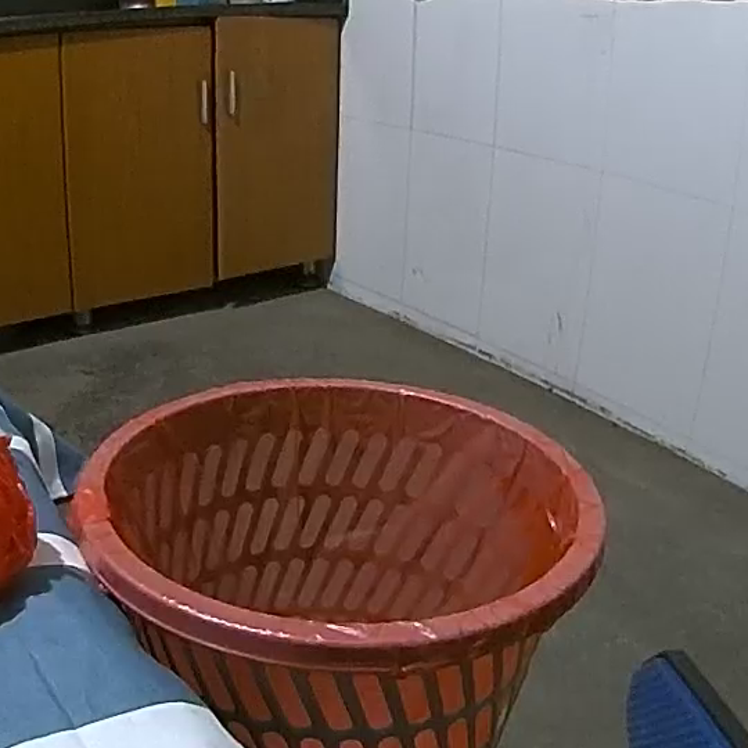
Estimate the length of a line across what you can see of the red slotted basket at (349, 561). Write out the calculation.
Physical span ≈ 25.5 cm
Edges: (97, 451), (521, 682)
Span in the image = √((521 - 97)² + (682 - 451)²) = 483 px
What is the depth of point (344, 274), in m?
2.266
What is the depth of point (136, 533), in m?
0.475
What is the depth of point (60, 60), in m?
1.682
